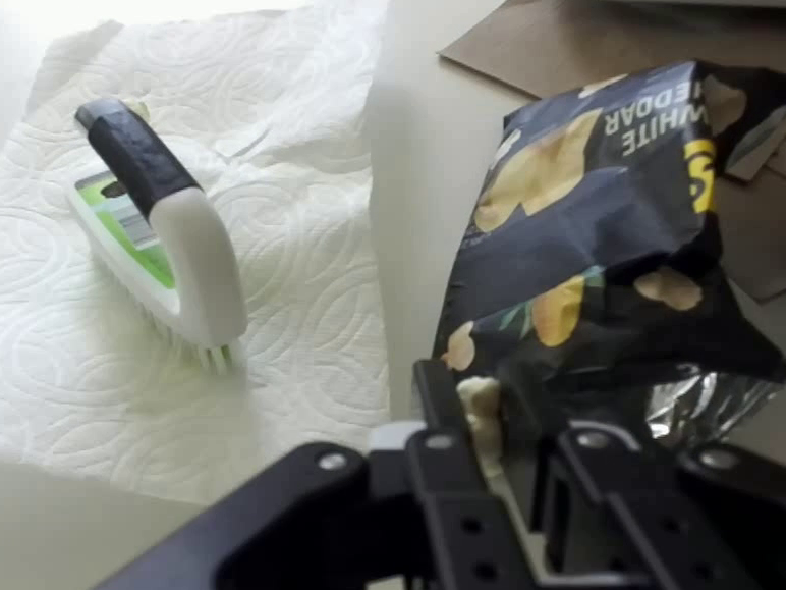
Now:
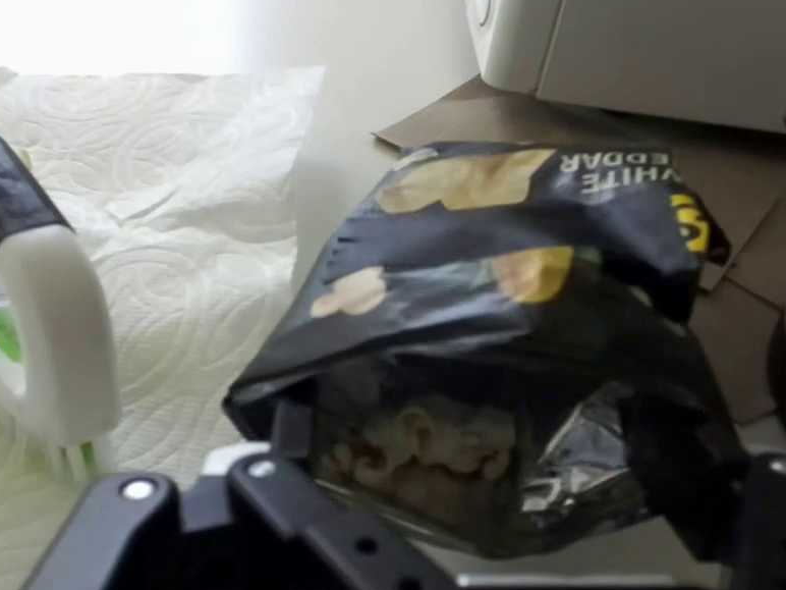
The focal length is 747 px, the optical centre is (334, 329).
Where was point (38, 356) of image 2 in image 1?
[188, 288]
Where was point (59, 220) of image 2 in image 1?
[191, 183]
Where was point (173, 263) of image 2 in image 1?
[273, 196]
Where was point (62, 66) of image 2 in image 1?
[159, 11]
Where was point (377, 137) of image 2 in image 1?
[441, 55]
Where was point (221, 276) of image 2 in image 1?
[312, 206]
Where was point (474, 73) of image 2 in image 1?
out of view
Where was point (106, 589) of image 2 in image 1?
on the gripper
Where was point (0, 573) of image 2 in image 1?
[177, 437]
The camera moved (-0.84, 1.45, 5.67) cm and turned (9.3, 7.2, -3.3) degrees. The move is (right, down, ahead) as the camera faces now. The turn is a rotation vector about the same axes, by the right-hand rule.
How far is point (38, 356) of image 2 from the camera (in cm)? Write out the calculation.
In image 1: (188, 288)
Lens distortion: small
Without the rotation = (188, 288) rotated by (-9.3, -7.2, 3.3) degrees = (86, 399)
Disparity in x = 86 − 38 = 48 px
Pixels from centre = 86 − 334 = -248 px
Depth = (focal length × move right − pixels from centre × move ahead) / disparity = (747 × (-0.84) − (-248) × 5.67) / 48 = (-627.48 − (-1406.16)) / 48 = 778.68 / 48 = 16.2 cm
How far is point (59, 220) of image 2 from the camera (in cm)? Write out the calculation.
In image 1: (191, 183)
Lens distortion: small
Without the rotation = (191, 183) rotated by (-9.3, -7.2, 3.3) degrees = (100, 293)
Disparity in y = 293 − 220 = 73 px
Pixels from centre = 293 − 329 = -36 px
Depth = (focal length × move down − pixels from centre × move ahead) / disparity = (747 × 1.45 − (-36) × 5.67) / 73 = (1083.15 − (-204.12)) / 73 = 1287.27 / 73 = 17.6 cm
